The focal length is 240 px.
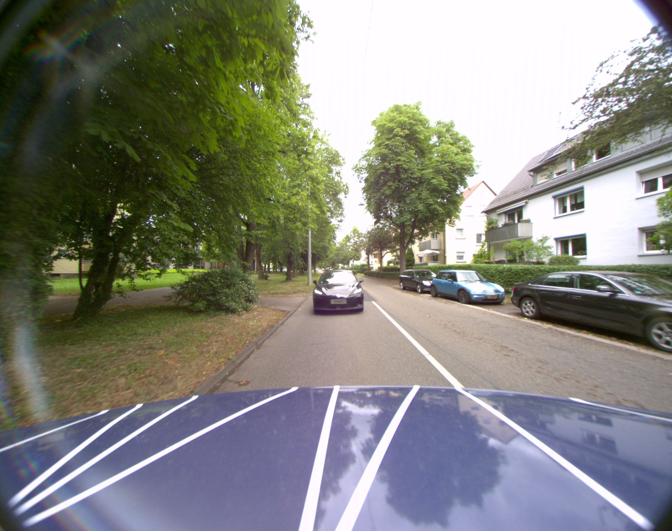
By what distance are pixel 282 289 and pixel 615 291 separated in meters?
15.1

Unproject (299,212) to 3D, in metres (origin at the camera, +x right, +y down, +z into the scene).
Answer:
(-2.07, -3.02, 12.77)

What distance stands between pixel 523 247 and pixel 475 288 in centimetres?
958

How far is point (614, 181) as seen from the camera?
12757 millimetres

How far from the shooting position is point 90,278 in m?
6.05

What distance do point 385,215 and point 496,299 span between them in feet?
64.8

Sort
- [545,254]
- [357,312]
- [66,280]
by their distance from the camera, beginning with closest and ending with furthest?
[357,312]
[545,254]
[66,280]

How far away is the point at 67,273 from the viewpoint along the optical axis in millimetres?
25099

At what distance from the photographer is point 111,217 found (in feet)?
18.0

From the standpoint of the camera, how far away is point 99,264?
20.0 feet

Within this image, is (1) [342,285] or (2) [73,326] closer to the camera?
(2) [73,326]

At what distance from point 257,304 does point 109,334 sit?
4.10 meters

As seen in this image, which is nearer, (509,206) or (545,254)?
(545,254)

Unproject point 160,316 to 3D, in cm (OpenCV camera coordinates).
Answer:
(-559, 152, 745)

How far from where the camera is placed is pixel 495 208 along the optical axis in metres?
20.7

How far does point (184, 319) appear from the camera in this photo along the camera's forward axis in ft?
23.2

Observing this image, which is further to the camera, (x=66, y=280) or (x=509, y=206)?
(x=66, y=280)

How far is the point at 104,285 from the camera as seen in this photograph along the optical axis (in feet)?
20.5

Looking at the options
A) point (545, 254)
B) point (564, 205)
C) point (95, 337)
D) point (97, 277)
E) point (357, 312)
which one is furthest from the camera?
point (564, 205)

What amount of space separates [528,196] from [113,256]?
23.4 m

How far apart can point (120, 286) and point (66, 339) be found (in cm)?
144

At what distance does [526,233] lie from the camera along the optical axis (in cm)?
1737

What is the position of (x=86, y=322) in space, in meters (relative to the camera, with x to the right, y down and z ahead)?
(-6.38, 1.39, 6.01)
